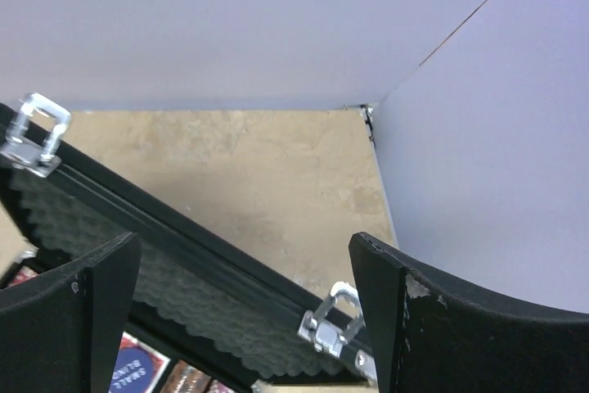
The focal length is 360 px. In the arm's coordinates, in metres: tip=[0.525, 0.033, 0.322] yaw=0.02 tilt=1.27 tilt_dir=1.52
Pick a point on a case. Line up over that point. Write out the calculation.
Case: at (223, 314)
Spot straight below the gripper: (223, 266)
Error right in the picture ≈ 0.013 m
Error up in the picture ≈ -0.022 m
Picture right, in the arm's axes = (cos(yaw), sin(yaw)) = (cos(0.02), sin(0.02)) = (1.000, 0.020)
Picture up, in the arm's axes = (-sin(yaw), cos(yaw)) = (-0.020, 1.000)
Move = error right * picture right + error up * picture up = 0.013 * (1.000, 0.020) + (-0.022) * (-0.020, 1.000) = (0.013, -0.022) m
New position = tip + move = (0.525, 0.033) + (0.013, -0.022) = (0.538, 0.011) m
Distance to move = sqrt(0.013^2 + (-0.022)^2) = 0.026 m
Lined up before moving (within 0.02 m)? 0.026 >= 0.02, so no
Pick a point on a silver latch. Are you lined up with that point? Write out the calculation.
Silver latch: at (31, 157)
Spot straight below the gripper: (223, 266)
Error right in the picture ≈ -0.110 m
Error up in the picture ≈ 0.053 m
Picture right, in the arm's axes = (cos(yaw), sin(yaw)) = (cos(0.02), sin(0.02)) = (1.000, 0.020)
Picture up, in the arm's axes = (-sin(yaw), cos(yaw)) = (-0.020, 1.000)
Move = error right * picture right + error up * picture up = -0.110 * (1.000, 0.020) + 0.053 * (-0.020, 1.000) = (-0.111, 0.051) m
New position = tip + move = (0.525, 0.033) + (-0.111, 0.051) = (0.414, 0.084) m
Distance to move = sqrt((-0.111)^2 + 0.051^2) = 0.122 m
Lined up (within 0.02 m)? 0.122 >= 0.02, so no
